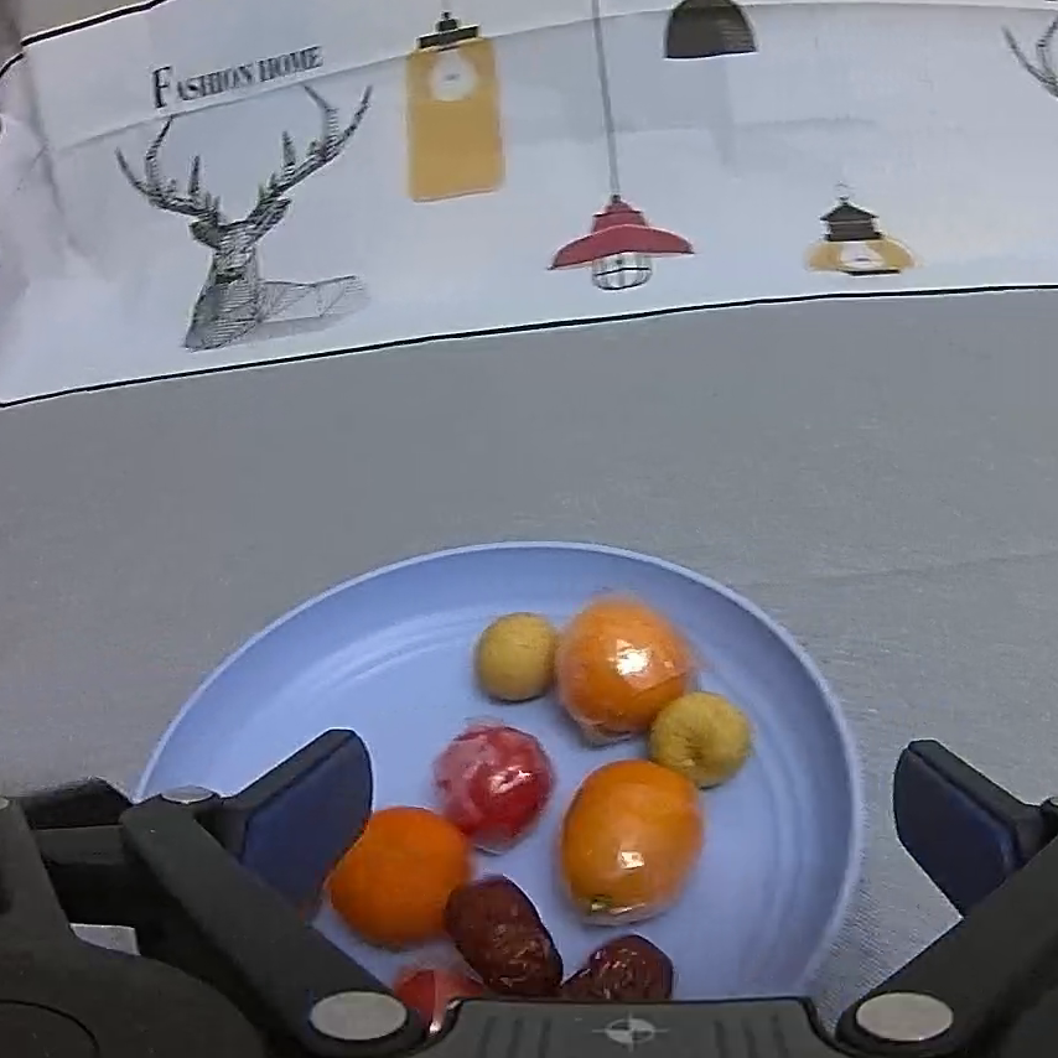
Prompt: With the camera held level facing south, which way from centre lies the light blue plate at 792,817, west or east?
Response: West

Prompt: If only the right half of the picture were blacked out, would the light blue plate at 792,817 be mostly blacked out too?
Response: Yes

